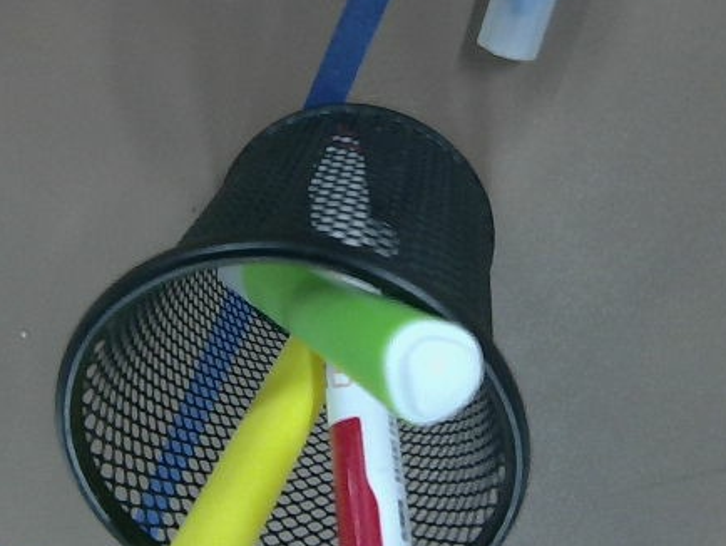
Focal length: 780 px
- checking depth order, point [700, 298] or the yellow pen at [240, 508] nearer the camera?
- the yellow pen at [240, 508]
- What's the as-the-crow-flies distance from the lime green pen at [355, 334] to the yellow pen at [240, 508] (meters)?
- Best guess: 0.044 meters.
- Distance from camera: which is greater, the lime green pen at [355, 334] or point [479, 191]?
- That would be point [479, 191].
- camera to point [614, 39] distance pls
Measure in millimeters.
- About 196 millimeters.
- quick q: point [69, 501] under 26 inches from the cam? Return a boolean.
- True
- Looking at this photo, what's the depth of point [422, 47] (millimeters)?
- Around 202 millimeters.
